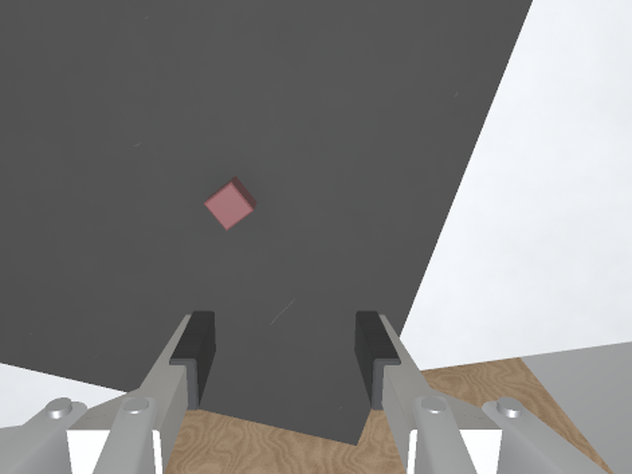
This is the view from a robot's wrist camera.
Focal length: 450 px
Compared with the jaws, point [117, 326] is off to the left.
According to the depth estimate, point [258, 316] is 427 millimeters from the camera.
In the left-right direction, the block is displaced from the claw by 44 millimeters left.
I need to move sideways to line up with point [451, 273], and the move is 151 millimeters right.
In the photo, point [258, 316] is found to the left of the gripper.
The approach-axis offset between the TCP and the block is 232 millimeters.
